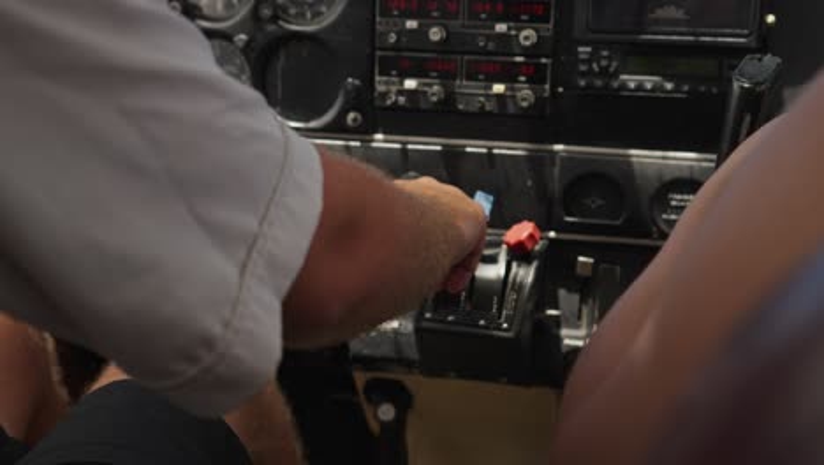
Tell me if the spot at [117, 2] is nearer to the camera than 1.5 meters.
yes

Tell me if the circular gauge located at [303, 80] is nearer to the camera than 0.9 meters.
no

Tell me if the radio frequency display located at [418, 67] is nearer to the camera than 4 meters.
yes

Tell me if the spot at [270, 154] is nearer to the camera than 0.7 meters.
no

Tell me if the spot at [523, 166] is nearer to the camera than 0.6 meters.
no

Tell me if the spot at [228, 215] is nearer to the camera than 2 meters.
yes

